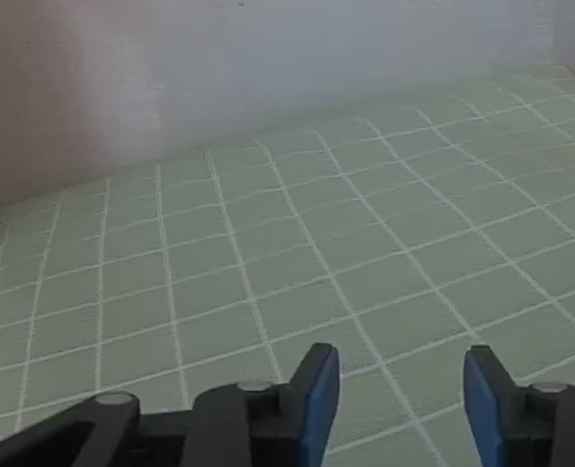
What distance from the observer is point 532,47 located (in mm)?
496

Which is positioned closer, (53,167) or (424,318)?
(424,318)

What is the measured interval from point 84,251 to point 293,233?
123 mm

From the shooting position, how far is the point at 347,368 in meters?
0.233

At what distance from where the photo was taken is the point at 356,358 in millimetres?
235

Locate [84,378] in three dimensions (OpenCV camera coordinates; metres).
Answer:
(-0.086, 0.060, 0.257)

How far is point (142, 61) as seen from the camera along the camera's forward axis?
449 millimetres

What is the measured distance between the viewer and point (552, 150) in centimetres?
35.7

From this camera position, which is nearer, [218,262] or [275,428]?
[275,428]

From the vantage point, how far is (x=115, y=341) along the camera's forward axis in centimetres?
27.6

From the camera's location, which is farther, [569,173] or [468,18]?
[468,18]

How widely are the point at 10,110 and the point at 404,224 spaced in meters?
0.308

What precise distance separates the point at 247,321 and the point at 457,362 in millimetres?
93

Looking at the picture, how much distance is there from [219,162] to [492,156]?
17.7cm

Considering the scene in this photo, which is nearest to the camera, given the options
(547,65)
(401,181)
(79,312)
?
(79,312)

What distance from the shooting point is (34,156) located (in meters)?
0.462

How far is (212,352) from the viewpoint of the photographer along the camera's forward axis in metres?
0.257

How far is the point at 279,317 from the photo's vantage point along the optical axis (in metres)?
0.270

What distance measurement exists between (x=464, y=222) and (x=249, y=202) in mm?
125

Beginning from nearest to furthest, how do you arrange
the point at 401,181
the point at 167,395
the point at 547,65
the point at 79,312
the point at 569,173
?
1. the point at 167,395
2. the point at 79,312
3. the point at 569,173
4. the point at 401,181
5. the point at 547,65

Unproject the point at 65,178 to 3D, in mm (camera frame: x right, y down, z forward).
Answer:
(-172, -40, 475)

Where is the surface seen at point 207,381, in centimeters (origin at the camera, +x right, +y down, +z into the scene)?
(-3.1, 5.6, 24.1)

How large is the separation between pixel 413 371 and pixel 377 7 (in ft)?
1.070
